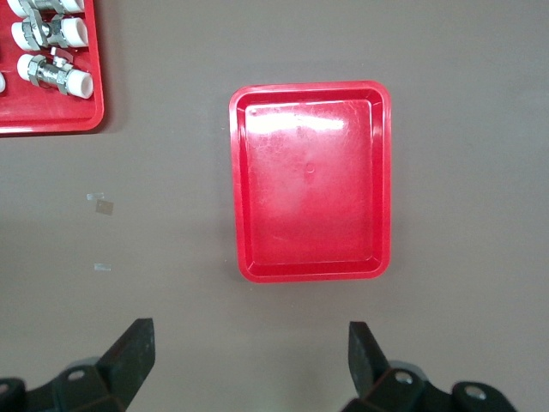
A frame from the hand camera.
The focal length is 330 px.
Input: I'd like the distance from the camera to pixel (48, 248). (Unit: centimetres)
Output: Looks like 60.7 centimetres.
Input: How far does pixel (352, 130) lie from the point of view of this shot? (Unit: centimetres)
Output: Maybe 57.2 centimetres.
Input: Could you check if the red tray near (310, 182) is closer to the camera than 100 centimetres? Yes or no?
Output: Yes
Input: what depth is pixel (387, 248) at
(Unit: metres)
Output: It's about 0.572 metres away.
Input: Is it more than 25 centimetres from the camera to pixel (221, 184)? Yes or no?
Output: Yes
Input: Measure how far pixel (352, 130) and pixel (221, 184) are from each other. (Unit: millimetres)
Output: That's roughly 247 millimetres.
